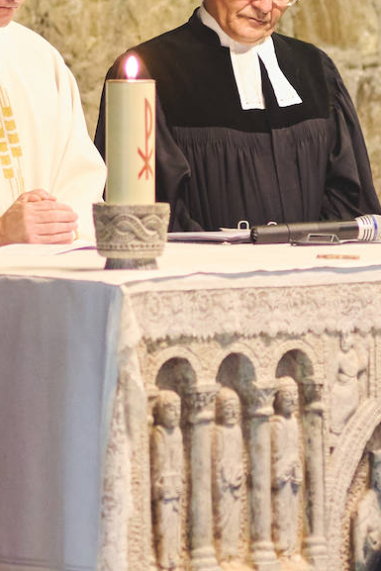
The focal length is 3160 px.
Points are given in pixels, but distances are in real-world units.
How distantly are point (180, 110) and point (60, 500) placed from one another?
3.81 m

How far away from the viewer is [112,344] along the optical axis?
171 inches

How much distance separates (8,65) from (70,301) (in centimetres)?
318

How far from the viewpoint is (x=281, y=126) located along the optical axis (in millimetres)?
8275

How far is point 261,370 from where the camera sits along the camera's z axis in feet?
15.4

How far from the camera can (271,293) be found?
470 cm

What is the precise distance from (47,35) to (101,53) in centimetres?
27

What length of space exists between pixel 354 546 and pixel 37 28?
21.8ft

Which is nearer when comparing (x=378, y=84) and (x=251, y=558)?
(x=251, y=558)

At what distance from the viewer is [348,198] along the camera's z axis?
329 inches

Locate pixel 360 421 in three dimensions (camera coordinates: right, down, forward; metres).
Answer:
(0.26, 0.21, 4.89)

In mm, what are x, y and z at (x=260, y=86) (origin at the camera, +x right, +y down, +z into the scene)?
(187, -529, 8406)

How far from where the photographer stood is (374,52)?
12.5 meters

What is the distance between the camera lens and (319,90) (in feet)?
27.9

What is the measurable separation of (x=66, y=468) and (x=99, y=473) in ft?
0.42

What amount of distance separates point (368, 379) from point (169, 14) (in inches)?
271

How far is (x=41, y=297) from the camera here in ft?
14.9

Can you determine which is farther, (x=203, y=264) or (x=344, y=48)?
(x=344, y=48)

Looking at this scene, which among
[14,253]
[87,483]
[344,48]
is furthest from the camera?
[344,48]

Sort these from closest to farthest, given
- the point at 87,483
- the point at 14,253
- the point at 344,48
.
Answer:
1. the point at 87,483
2. the point at 14,253
3. the point at 344,48

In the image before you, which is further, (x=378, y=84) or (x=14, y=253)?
(x=378, y=84)

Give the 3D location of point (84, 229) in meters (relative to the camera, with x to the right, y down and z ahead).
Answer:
(-0.23, -0.13, 7.00)

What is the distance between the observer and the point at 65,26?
37.4 ft
